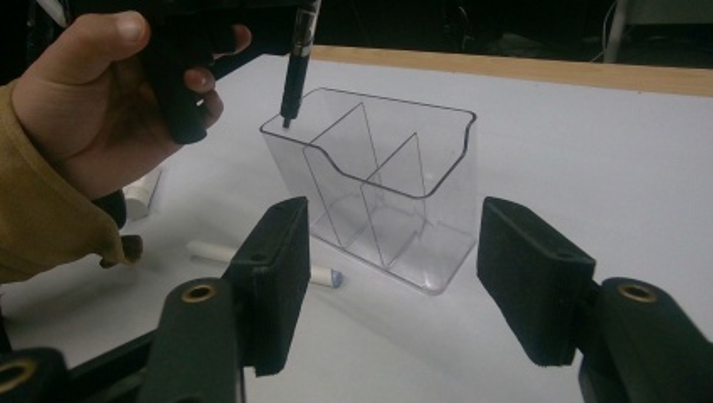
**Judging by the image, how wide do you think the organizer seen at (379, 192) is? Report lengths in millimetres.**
Around 133 mm

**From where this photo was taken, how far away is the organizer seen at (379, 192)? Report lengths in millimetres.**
Around 197 mm

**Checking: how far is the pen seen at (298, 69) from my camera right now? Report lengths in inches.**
Around 8 in

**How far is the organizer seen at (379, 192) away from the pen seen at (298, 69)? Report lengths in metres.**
Around 0.08 m

